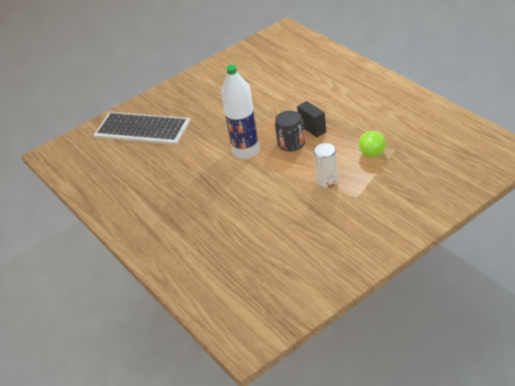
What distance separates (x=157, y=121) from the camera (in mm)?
2701

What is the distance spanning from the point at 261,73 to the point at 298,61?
0.463 feet

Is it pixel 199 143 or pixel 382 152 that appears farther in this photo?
pixel 199 143

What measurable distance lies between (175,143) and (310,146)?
442 millimetres

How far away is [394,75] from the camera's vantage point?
9.010 feet

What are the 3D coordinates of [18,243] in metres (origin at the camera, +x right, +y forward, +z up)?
(-0.975, 3.292, -0.206)

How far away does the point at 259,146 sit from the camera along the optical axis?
2.542 m

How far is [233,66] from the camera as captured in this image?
92.40 inches

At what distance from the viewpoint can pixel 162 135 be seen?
8.651 ft

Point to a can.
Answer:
(326, 165)

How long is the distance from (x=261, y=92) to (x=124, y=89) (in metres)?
1.449

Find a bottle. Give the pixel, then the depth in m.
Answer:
[240,115], 2.406 m

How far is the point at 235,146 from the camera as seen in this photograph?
2.497 m

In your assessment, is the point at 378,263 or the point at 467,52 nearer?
the point at 378,263

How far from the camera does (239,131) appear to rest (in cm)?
244.6

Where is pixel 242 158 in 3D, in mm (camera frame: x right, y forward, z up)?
(-47, 2517, 109)

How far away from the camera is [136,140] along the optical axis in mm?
2654

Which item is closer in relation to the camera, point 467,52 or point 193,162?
point 193,162

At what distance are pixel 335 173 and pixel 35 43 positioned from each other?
8.962 feet
